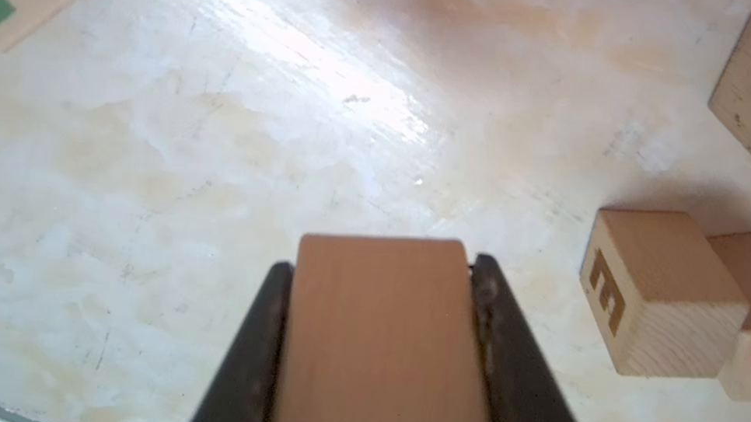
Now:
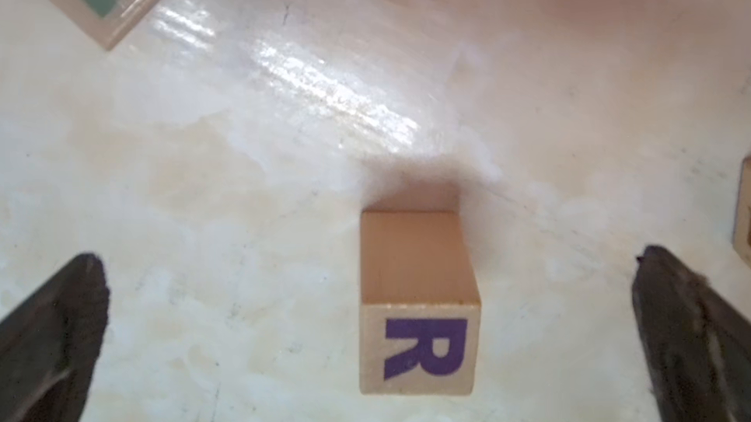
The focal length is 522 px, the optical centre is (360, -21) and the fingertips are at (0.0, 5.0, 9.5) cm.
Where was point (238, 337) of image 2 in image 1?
[129, 292]
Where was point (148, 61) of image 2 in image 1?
[58, 46]
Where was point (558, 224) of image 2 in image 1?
[428, 239]
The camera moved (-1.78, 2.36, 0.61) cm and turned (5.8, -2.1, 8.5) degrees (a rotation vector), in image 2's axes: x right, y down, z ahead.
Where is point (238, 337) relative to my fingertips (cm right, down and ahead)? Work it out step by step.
In image 1: (129, 292)
Lens distortion: small
With the camera's turn undone = (129, 292) rotated by (-5.8, 2.1, -8.5) degrees = (191, 395)
Parallax in y = 395 - 337 = 58 px
Pixels from centre = 395 - (-21) = 416 px
Depth = (focal length · move down - pixels from centre · move ahead) / parallax = (522 · 2.36 - 416 · 0.61) / 58 = (1231.92 - 253.76) / 58 = 978.16 / 58 = 16.9 cm
Right of the camera ≈ -3.9 cm
Down from the camera ≈ 10.9 cm
From the fingertips = (right, down, depth) - fingertips = (-3.9, 10.9, 16.9) - (0.0, 5.0, 9.5) = (-3.9, 5.9, 7.4) cm
Between the fingers? no
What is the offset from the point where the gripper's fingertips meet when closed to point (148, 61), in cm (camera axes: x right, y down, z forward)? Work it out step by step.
In image 1: (58, 46)
Lens distortion: small
With the camera's turn undone = (58, 46) rotated by (-5.8, 2.1, -8.5) degrees = (94, 142)
Parallax in y = 142 - 61 = 81 px
Pixels from centre = 142 - (-21) = 163 px
Depth = (focal length · move down - pixels from centre · move ahead) / parallax = (522 · 2.36 - 163 · 0.61) / 81 = (1231.92 - 99.43) / 81 = 1132.49 / 81 = 14.0 cm
Right of the camera = (x - centre x) · depth / focal length = (148 - 360) · 14.0 / 522 = -5.7 cm
Down from the camera = (y - centre y) · depth / focal length = (61 - (-21)) · 14.0 / 522 = 2.2 cm
From the fingertips = (right, down, depth) - fingertips = (-5.7, 2.2, 14.0) - (0.0, 5.0, 9.5) = (-5.7, -2.8, 4.5) cm
Between the fingers? no
